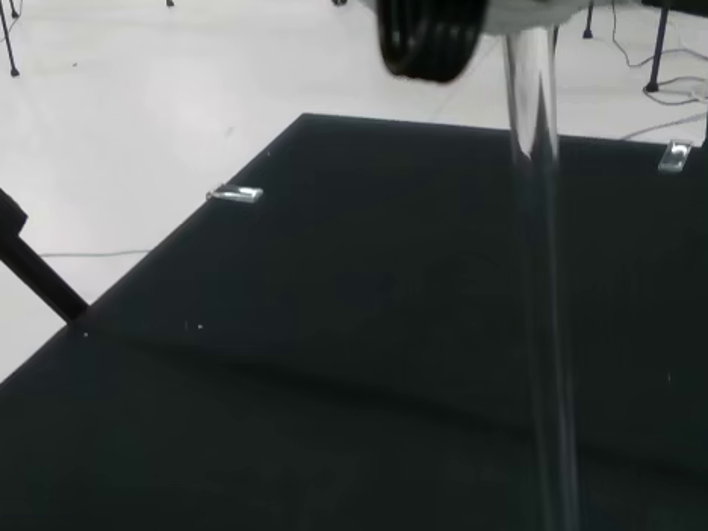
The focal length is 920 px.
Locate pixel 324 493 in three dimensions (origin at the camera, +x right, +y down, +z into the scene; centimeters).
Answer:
(-1.5, 12.0, 48.8)

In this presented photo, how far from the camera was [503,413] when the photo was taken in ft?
1.696

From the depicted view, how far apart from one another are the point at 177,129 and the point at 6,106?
2.115 feet

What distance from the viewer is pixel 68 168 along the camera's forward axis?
8.074ft

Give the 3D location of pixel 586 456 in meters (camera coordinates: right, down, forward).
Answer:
(0.121, 0.100, 0.485)

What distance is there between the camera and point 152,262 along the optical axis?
0.693 meters

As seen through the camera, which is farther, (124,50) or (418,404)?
(124,50)

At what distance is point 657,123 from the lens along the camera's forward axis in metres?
2.266

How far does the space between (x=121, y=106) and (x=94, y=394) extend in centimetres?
228.4

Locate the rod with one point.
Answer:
(545,338)

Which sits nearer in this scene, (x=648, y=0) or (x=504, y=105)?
(x=504, y=105)

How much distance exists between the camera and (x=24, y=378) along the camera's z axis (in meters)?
0.602

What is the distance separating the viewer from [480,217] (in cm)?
68.4

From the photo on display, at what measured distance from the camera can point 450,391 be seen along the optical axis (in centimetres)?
53.8

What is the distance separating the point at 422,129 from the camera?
0.815m

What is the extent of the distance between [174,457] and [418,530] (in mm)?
149

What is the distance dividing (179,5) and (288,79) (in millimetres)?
893

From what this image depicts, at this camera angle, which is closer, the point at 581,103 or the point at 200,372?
the point at 200,372
